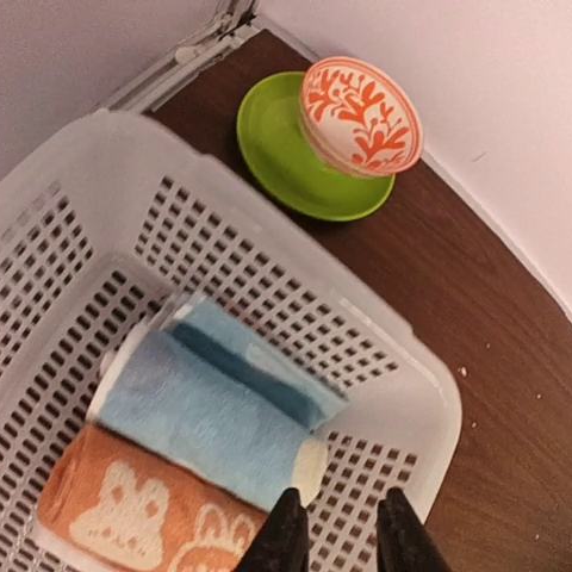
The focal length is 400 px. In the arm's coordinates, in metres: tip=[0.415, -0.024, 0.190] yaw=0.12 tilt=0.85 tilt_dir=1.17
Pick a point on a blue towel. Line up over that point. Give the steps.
Blue towel: at (216, 336)
Going straight down, the gripper lands at: (231, 455)
Gap right in the image ~ -0.007 m
Gap up in the image ~ 0.065 m
Image right, in the arm's axes = (cos(yaw), sin(yaw)) = (cos(0.12), sin(0.12)) = (0.993, 0.120)
Image up, in the arm's axes = (-sin(yaw), cos(yaw)) = (-0.120, 0.993)
Move = gap right * image right + gap up * image up = -0.007 * (0.993, 0.120) + 0.065 * (-0.120, 0.993) = (-0.015, 0.064) m
Target = tip + move = (0.415, -0.024) + (-0.015, 0.064) = (0.400, 0.040) m
Length of the move = sqrt((-0.015)**2 + 0.064**2) = 0.066 m
Lined up before the move (within 0.02 m)? 0.066 >= 0.02, so no
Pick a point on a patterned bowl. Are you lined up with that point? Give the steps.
Patterned bowl: at (361, 125)
Going straight down, the gripper lands at: (231, 455)
Gap right in the image ~ 0.102 m
Gap up in the image ~ 0.271 m
Image right, in the arm's axes = (cos(yaw), sin(yaw)) = (cos(0.12), sin(0.12)) = (0.993, 0.120)
Image up, in the arm's axes = (-sin(yaw), cos(yaw)) = (-0.120, 0.993)
Move = gap right * image right + gap up * image up = 0.102 * (0.993, 0.120) + 0.271 * (-0.120, 0.993) = (0.069, 0.281) m
Target = tip + move = (0.415, -0.024) + (0.069, 0.281) = (0.484, 0.257) m
Length of the move = sqrt(0.069**2 + 0.281**2) = 0.289 m
Lined up (within 0.02 m)? 0.289 >= 0.02, so no
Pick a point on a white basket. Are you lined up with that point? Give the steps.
White basket: at (112, 221)
Going straight down, the gripper lands at: (231, 455)
Gap right in the image ~ -0.079 m
Gap up in the image ~ 0.124 m
Image right, in the arm's axes = (cos(yaw), sin(yaw)) = (cos(0.12), sin(0.12)) = (0.993, 0.120)
Image up, in the arm's axes = (-sin(yaw), cos(yaw)) = (-0.120, 0.993)
Move = gap right * image right + gap up * image up = -0.079 * (0.993, 0.120) + 0.124 * (-0.120, 0.993) = (-0.093, 0.114) m
Target = tip + move = (0.415, -0.024) + (-0.093, 0.114) = (0.322, 0.090) m
Length of the move = sqrt((-0.093)**2 + 0.114**2) = 0.147 m
Lined up (within 0.02 m)? 0.147 >= 0.02, so no
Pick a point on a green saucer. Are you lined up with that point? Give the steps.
Green saucer: at (283, 161)
Going straight down, the gripper lands at: (231, 455)
Gap right in the image ~ 0.038 m
Gap up in the image ~ 0.220 m
Image right, in the arm's axes = (cos(yaw), sin(yaw)) = (cos(0.12), sin(0.12)) = (0.993, 0.120)
Image up, in the arm's axes = (-sin(yaw), cos(yaw)) = (-0.120, 0.993)
Move = gap right * image right + gap up * image up = 0.038 * (0.993, 0.120) + 0.220 * (-0.120, 0.993) = (0.011, 0.223) m
Target = tip + move = (0.415, -0.024) + (0.011, 0.223) = (0.426, 0.199) m
Length of the move = sqrt(0.011**2 + 0.223**2) = 0.223 m
Lined up (within 0.02 m)? 0.223 >= 0.02, so no
